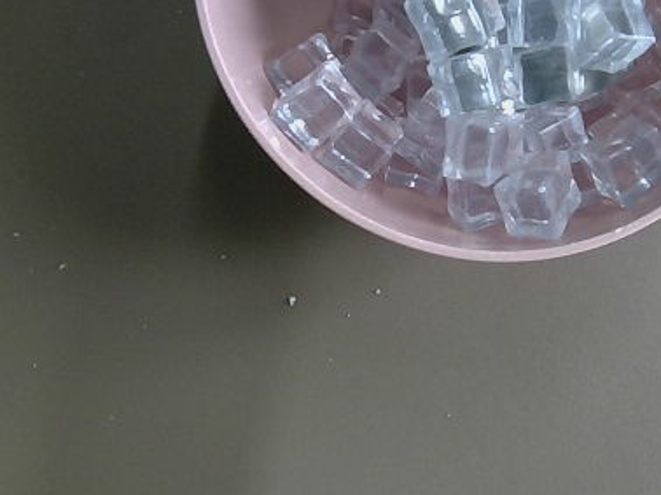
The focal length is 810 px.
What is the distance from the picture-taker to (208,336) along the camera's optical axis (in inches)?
14.07

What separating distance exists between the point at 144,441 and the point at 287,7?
191 millimetres

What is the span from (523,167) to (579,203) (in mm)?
24

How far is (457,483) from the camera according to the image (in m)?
0.351

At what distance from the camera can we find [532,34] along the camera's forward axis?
0.263m

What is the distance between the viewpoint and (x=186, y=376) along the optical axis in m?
0.358

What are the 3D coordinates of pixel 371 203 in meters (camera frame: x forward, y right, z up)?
(0.286, 0.015, 0.015)

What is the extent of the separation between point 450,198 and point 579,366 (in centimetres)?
10.6

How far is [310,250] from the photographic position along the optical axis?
1.164 feet

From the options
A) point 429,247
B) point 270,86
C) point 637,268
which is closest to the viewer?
point 429,247

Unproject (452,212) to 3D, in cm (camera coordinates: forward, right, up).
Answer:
(30.1, 4.6, 1.3)

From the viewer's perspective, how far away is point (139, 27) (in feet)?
1.180

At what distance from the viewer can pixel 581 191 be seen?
277 mm

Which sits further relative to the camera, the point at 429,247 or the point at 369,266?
the point at 369,266

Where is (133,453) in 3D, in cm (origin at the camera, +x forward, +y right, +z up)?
(35.9, -8.3, -8.8)

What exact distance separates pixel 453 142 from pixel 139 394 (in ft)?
0.583

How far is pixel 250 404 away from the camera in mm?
356

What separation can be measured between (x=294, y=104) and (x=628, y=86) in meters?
0.132

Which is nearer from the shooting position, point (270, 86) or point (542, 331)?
point (270, 86)

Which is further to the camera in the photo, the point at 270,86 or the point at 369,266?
the point at 369,266

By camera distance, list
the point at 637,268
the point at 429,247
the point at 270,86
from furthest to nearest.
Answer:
the point at 637,268 → the point at 270,86 → the point at 429,247

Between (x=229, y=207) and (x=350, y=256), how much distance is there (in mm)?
56

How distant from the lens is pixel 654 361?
34.5 cm
